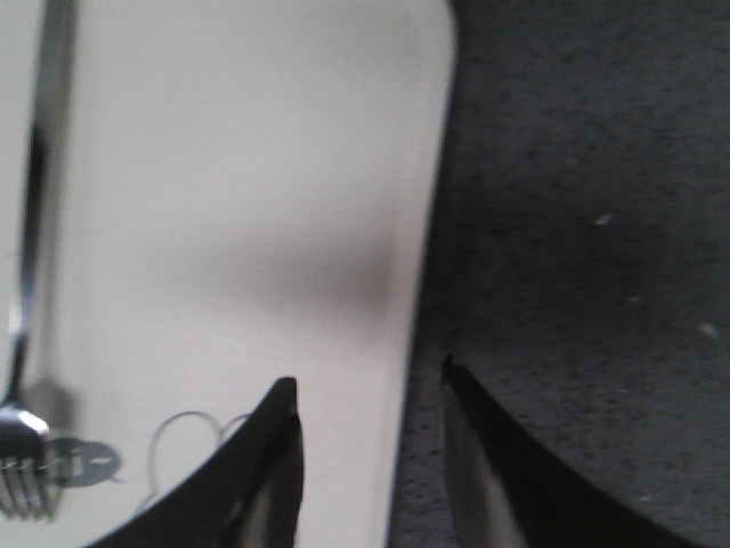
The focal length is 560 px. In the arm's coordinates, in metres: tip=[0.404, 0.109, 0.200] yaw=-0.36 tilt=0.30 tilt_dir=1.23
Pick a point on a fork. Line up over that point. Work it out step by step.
Fork: at (26, 473)
Spot straight below the gripper: (375, 337)
Offset right in the image ~ -0.124 m
Offset up in the image ~ -0.045 m
Image right, in the arm's axes = (cos(yaw), sin(yaw)) = (cos(-0.36), sin(-0.36)) = (0.936, -0.352)
Image up, in the arm's axes = (-sin(yaw), cos(yaw)) = (0.352, 0.936)
Move = offset right * image right + offset up * image up = -0.124 * (0.936, -0.352) + (-0.045) * (0.352, 0.936) = (-0.132, 0.002) m
Goal = tip + move = (0.404, 0.109) + (-0.132, 0.002) = (0.272, 0.111) m
Length of the move = sqrt((-0.132)**2 + 0.002**2) = 0.132 m
Lined up already (within 0.02 m)? 0.132 >= 0.02, so no
